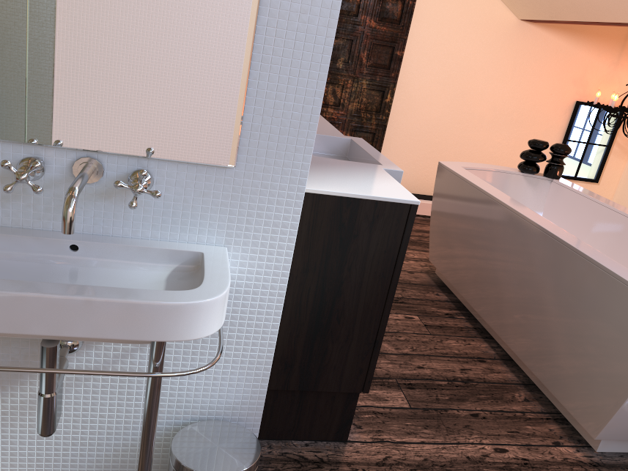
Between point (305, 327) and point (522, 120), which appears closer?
point (305, 327)

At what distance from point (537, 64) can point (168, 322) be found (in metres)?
4.62

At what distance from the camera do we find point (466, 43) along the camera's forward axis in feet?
16.2

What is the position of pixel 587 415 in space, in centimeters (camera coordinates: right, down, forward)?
(96, 64, 225)

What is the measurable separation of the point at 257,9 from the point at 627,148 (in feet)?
16.3

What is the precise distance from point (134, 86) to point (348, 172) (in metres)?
0.85

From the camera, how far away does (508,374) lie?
278 centimetres

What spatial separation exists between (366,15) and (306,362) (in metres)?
3.38

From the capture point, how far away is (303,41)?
1.37m

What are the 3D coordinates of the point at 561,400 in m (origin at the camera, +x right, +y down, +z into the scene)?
(0.93, 0.62, 2.41)

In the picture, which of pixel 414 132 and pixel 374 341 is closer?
pixel 374 341

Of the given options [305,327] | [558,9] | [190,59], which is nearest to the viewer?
[190,59]

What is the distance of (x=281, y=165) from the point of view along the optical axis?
4.78ft

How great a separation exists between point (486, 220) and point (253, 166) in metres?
1.90

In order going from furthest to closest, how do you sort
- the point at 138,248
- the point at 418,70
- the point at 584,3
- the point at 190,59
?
the point at 418,70
the point at 584,3
the point at 138,248
the point at 190,59

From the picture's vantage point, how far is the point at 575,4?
3971 millimetres

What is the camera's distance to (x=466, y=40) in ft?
16.1

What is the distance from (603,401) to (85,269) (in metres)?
1.73

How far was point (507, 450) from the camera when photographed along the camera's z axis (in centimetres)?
224

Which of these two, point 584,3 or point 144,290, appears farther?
point 584,3

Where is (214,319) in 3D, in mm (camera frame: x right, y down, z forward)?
(-191, 160, 1245)

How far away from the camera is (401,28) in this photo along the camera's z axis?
4.76m

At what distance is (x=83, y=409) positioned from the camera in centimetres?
163
